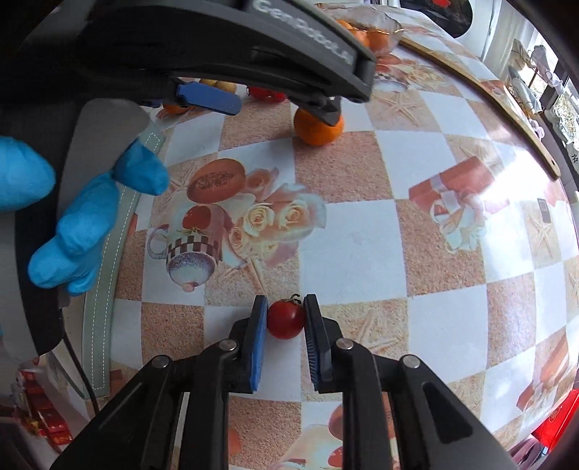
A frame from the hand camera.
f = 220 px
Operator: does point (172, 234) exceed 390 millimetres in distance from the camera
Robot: no
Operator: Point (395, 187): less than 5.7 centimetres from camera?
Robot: no
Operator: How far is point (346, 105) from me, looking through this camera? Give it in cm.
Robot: The camera is 16.0 centimetres from point (346, 105).
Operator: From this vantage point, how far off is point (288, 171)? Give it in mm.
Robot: The depth is 153 millimetres.
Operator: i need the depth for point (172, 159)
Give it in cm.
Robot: Approximately 18.6 centimetres.
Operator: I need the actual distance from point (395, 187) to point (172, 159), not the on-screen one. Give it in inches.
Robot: Around 7.7 inches.
